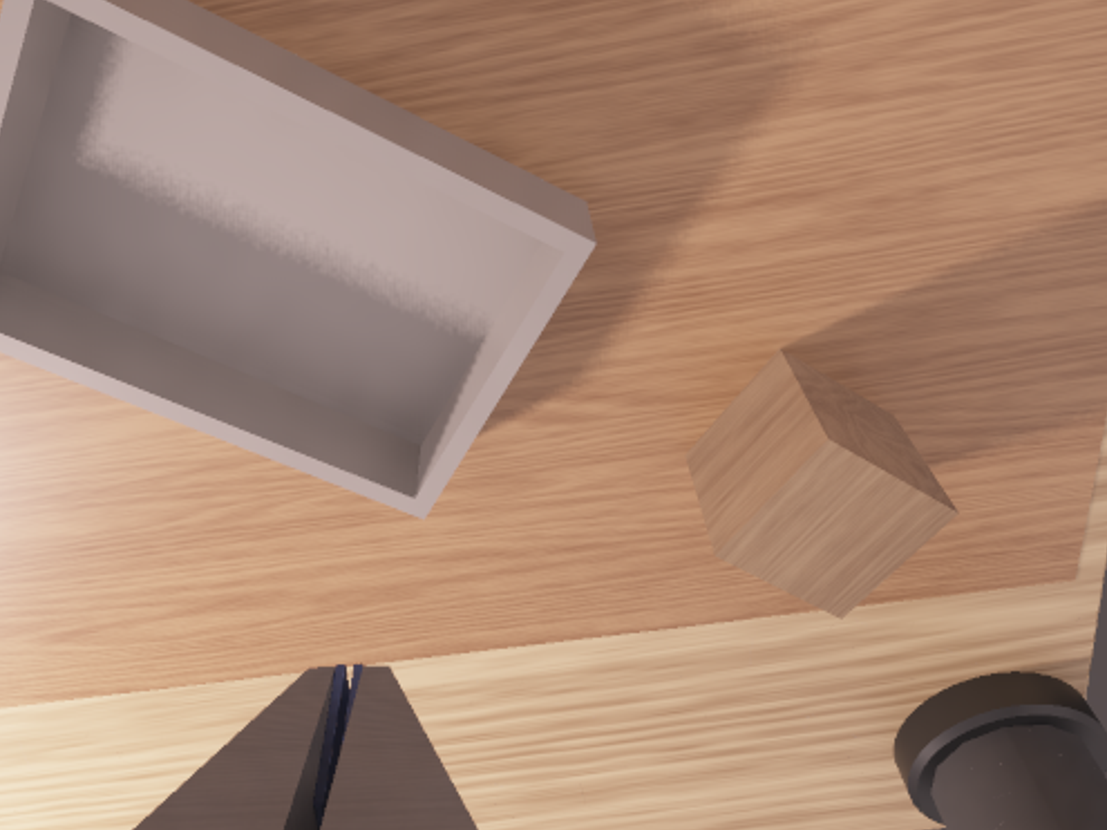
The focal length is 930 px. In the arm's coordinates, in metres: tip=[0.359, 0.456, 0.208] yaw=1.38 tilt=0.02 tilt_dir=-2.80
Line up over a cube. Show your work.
Cube: pixel (815, 486)
Going straight down, the gripper lands at: (434, 189)
Error right in the picture ≈ 0.119 m
Error up in the picture ≈ -0.081 m
Picture right, in the arm's axes = (cos(yaw), sin(yaw)) = (cos(1.38), sin(1.38)) = (0.190, 0.982)
Picture up, in the arm's axes = (-sin(yaw), cos(yaw)) = (-0.982, 0.190)
Move = error right · picture right + error up · picture up = 0.119 · (0.190, 0.982) + (-0.081) · (-0.982, 0.190) = (0.102, 0.101) m
Target = tip + move = (0.359, 0.456) + (0.102, 0.101) = (0.461, 0.557) m
Distance to move = √(0.102² + 0.101²) = 0.144 m
Lined up already (within 0.02 m)? 0.144 ≥ 0.02, so no
